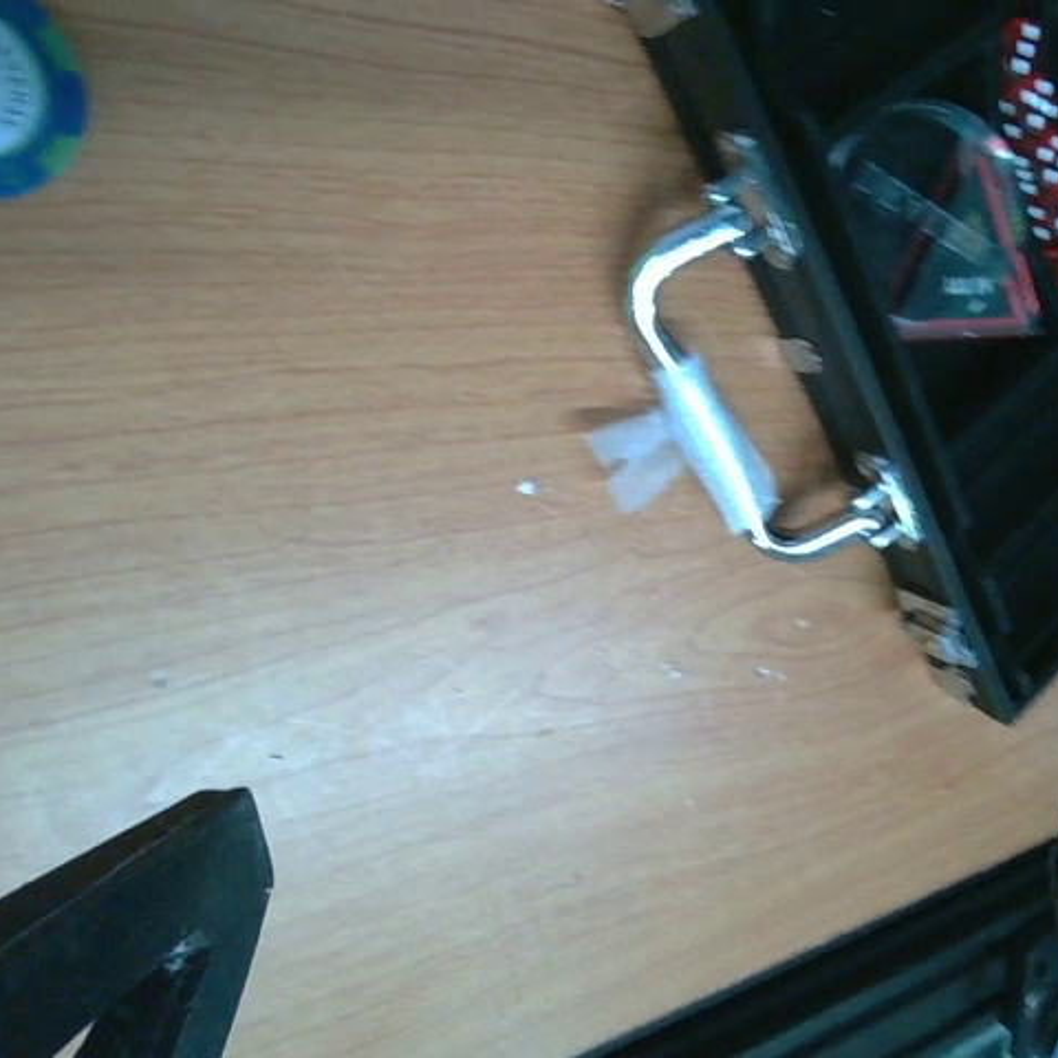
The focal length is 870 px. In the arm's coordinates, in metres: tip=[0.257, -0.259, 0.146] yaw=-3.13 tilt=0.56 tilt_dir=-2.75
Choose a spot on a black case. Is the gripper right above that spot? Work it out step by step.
Black case: pixel (1056, 457)
Spot straight below the gripper: (380, 563)
Offset right in the picture ≈ 0.228 m
Offset up in the picture ≈ 0.010 m
Picture right, in the arm's axes = (cos(yaw), sin(yaw)) = (cos(-3.13), sin(-3.13)) = (-1.000, -0.012)
Picture up, in the arm's axes = (-sin(yaw), cos(yaw)) = (0.012, -1.000)
Move = offset right · picture right + offset up · picture up = 0.228 · (-1.000, -0.012) + 0.010 · (0.012, -1.000) = (-0.228, -0.013) m
New position = tip + move = (0.257, -0.259) + (-0.228, -0.013) = (0.029, -0.272) m
Distance to move = √((-0.228)² + (-0.013)²) = 0.228 m
Lined up (within 0.02 m)? 0.228 ≥ 0.02, so no
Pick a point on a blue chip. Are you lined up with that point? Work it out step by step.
Blue chip: pixel (18, 76)
Spot straight below the gripper: (380, 563)
Offset right in the picture ≈ -0.058 m
Offset up in the picture ≈ 0.101 m
Picture right, in the arm's axes = (cos(yaw), sin(yaw)) = (cos(-3.13), sin(-3.13)) = (-1.000, -0.012)
Picture up, in the arm's axes = (-sin(yaw), cos(yaw)) = (0.012, -1.000)
Move = offset right · picture right + offset up · picture up = -0.058 · (-1.000, -0.012) + 0.101 · (0.012, -1.000) = (0.059, -0.100) m
New position = tip + move = (0.257, -0.259) + (0.059, -0.100) = (0.316, -0.359) m
Distance to move = √(0.059² + (-0.100)²) = 0.116 m
Lined up (within 0.02 m)? 0.116 ≥ 0.02, so no
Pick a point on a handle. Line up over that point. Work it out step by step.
Handle: pixel (739, 225)
Spot straight below the gripper: (380, 563)
Offset right in the picture ≈ 0.085 m
Offset up in the picture ≈ 0.079 m
Picture right, in the arm's axes = (cos(yaw), sin(yaw)) = (cos(-3.13), sin(-3.13)) = (-1.000, -0.012)
Picture up, in the arm's axes = (-sin(yaw), cos(yaw)) = (0.012, -1.000)
Move = offset right · picture right + offset up · picture up = 0.085 · (-1.000, -0.012) + 0.079 · (0.012, -1.000) = (-0.084, -0.080) m
New position = tip + move = (0.257, -0.259) + (-0.084, -0.080) = (0.173, -0.339) m
Distance to move = √((-0.084)² + (-0.080)²) = 0.116 m
Lined up before moving (within 0.02 m)? 0.116 ≥ 0.02, so no
